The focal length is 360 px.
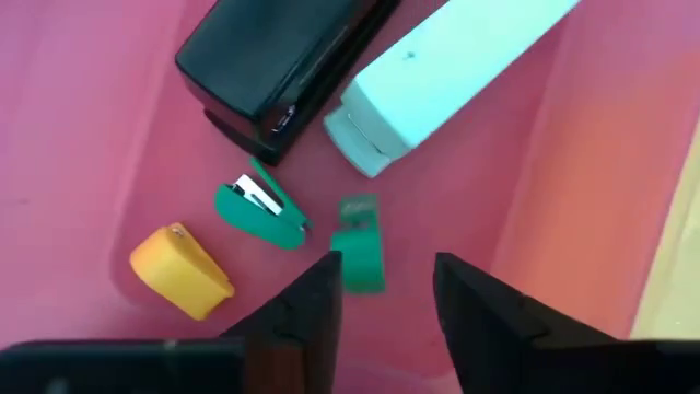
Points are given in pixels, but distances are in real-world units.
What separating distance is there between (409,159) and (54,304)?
0.164 m

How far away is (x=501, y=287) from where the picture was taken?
0.079 m

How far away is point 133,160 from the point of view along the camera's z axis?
0.149 metres

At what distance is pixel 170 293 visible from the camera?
133 millimetres

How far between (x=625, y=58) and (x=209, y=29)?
182mm

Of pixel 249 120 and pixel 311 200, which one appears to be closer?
pixel 249 120

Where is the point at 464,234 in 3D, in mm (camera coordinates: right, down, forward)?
(51, 16, 163)

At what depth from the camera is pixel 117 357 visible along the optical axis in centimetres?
3.6

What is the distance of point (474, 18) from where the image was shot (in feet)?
0.348

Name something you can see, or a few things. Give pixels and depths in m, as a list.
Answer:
- green staple remover (358,245): 0.124 m

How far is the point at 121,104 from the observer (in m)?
0.148

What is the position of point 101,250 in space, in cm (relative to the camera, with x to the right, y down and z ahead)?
(-10.7, 2.1, 15.0)

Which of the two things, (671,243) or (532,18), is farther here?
(671,243)

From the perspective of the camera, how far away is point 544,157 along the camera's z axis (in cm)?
16.3

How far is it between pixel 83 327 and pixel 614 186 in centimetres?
24.8

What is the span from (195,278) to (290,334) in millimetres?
91

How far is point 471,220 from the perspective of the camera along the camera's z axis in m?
0.163

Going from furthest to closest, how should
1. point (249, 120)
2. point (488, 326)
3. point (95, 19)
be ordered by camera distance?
point (95, 19) > point (249, 120) > point (488, 326)
